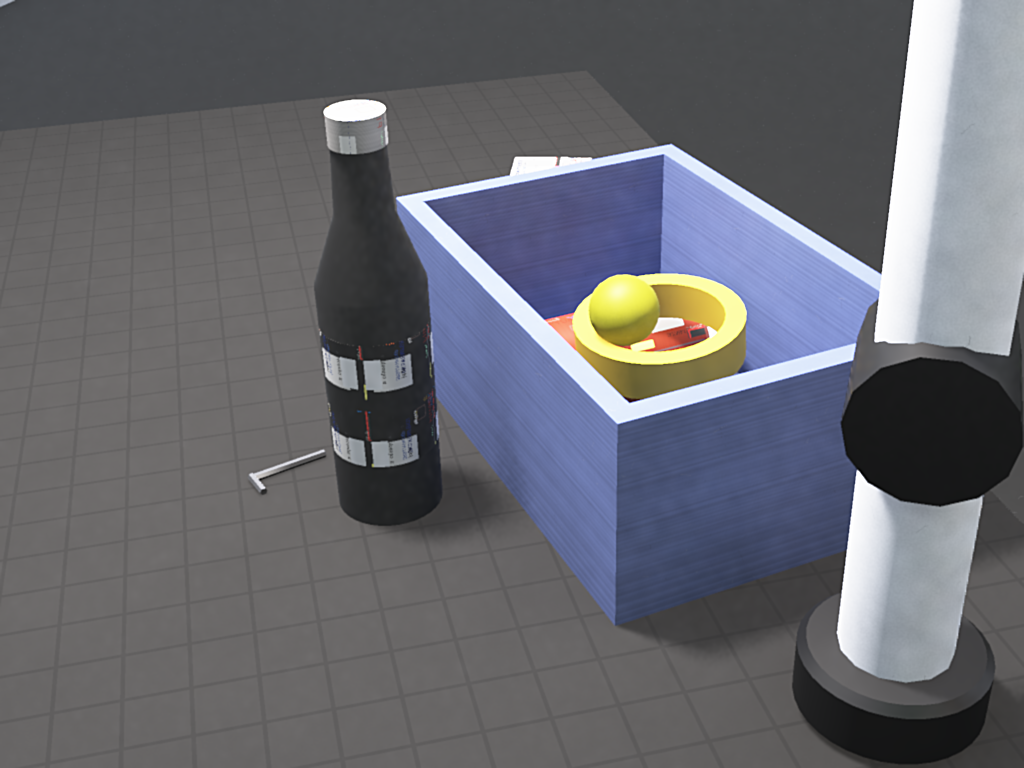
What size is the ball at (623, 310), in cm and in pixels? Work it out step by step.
True size ≈ 3.9 cm
Opposite edges: (588, 310), (659, 310)
Size in pixels = 659 − 588 = 71 px
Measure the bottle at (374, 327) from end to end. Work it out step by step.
True size ≈ 23.5 cm
Opposite edges: (355, 100), (391, 525)
Size in pixels = √((391 − 355)² + (525 − 100)²) = 427 px
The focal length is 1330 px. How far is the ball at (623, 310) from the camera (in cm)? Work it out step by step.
Depth = focal length × true size ÷ size in pixels = 1330 × 3.9 ÷ 71 = 73.1 cm
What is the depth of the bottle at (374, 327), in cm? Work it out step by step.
Depth = focal length × true size ÷ size in pixels = 1330 × 23.5 ÷ 427 = 73.2 cm
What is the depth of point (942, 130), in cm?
45.5
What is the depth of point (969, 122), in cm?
44.9
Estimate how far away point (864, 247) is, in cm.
265.8
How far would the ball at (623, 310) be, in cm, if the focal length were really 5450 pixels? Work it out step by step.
Depth = focal length × true size ÷ size in pixels = 5450 × 3.9 ÷ 71 = 299.4 cm
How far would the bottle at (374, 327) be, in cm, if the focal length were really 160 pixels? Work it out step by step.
Depth = focal length × true size ÷ size in pixels = 160 × 23.5 ÷ 427 = 8.8 cm
